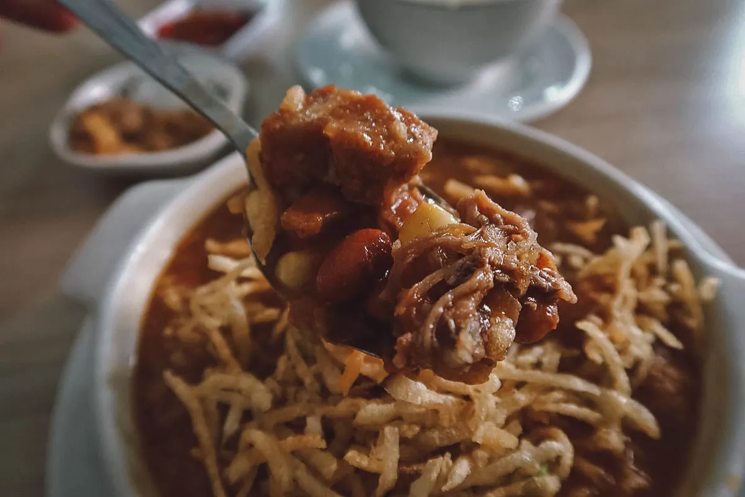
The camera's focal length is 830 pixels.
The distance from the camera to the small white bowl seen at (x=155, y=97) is 13 inches.
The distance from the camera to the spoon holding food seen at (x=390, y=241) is 8 inches.
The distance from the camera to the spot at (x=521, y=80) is 13 inches.
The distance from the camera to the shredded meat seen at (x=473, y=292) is 7 inches.
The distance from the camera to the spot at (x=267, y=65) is 14 inches.
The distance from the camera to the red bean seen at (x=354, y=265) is 7 inches.
